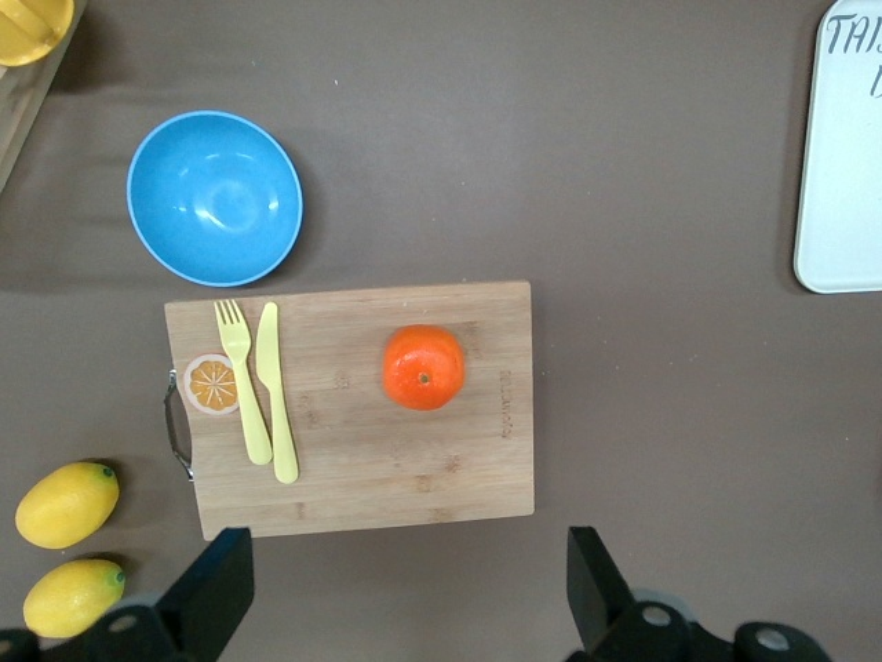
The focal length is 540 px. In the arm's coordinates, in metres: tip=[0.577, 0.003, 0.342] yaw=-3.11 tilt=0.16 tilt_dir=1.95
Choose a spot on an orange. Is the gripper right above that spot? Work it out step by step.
Orange: at (423, 359)
Where the gripper would land: (413, 317)
Offset right in the picture ≈ 0.008 m
Offset up in the picture ≈ -0.023 m
Picture right, in the arm's axes = (cos(yaw), sin(yaw)) = (cos(-3.11), sin(-3.11)) = (-1.000, -0.032)
Picture up, in the arm's axes = (-sin(yaw), cos(yaw)) = (0.032, -1.000)
Move = offset right · picture right + offset up · picture up = 0.008 · (-1.000, -0.032) + (-0.023) · (0.032, -1.000) = (-0.009, 0.023) m
New position = tip + move = (0.577, 0.003) + (-0.009, 0.023) = (0.568, 0.026) m
Length of the move = √((-0.009)² + 0.023²) = 0.025 m
Lined up (within 0.02 m)? 0.025 ≥ 0.02, so no
